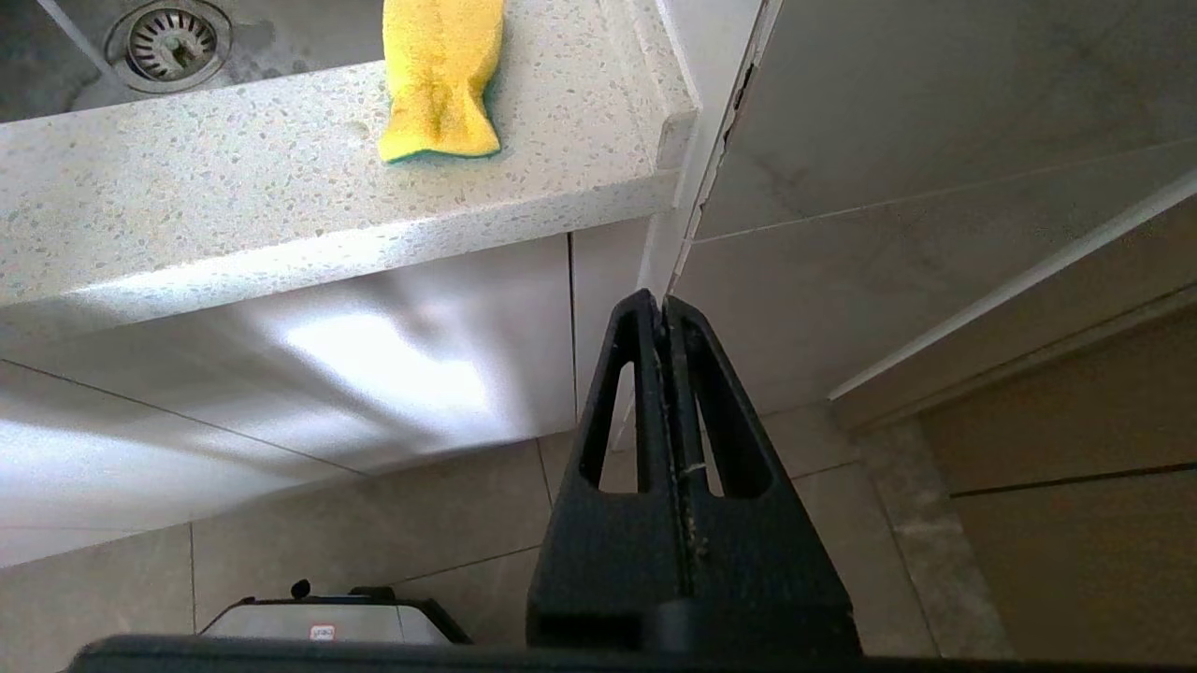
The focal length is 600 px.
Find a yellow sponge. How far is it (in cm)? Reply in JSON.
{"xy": [442, 34], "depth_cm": 30.5}
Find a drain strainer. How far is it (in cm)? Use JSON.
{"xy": [168, 40], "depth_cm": 63.1}
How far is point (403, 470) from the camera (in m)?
1.155
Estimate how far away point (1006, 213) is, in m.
0.453
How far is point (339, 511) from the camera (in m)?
1.130
